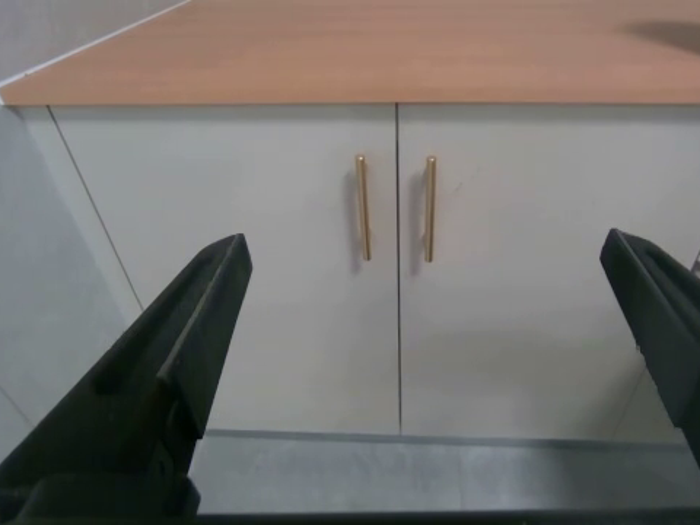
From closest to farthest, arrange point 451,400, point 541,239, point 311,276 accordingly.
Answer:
point 541,239, point 311,276, point 451,400

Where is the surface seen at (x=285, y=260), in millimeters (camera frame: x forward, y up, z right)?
(622, 3, -81)

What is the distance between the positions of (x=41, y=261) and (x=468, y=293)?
50.9 cm

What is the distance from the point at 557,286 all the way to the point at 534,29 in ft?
1.154

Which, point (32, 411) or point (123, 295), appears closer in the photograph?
point (32, 411)

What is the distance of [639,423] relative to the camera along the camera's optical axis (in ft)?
2.496

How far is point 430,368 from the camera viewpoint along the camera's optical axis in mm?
734

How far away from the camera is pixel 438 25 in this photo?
68.9 centimetres

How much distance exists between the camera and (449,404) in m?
0.793

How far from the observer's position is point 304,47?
60.4cm

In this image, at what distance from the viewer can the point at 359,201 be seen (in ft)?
1.702

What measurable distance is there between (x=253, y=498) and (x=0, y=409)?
520 millimetres

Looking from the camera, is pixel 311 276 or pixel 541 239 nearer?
pixel 541 239

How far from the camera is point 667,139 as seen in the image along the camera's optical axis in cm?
46.2

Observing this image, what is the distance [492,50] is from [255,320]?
0.471m

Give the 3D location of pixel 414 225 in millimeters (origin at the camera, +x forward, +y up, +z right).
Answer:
(567, 44, 77)

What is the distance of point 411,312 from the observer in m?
0.662

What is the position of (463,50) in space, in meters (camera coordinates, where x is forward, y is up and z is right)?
(0.565, 0.253, 0.135)

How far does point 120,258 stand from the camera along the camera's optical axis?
650 mm

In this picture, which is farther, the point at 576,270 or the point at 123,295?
the point at 123,295

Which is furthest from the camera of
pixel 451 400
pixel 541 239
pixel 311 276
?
pixel 451 400

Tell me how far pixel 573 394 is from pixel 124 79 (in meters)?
0.747

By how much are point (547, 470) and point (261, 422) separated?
0.548m
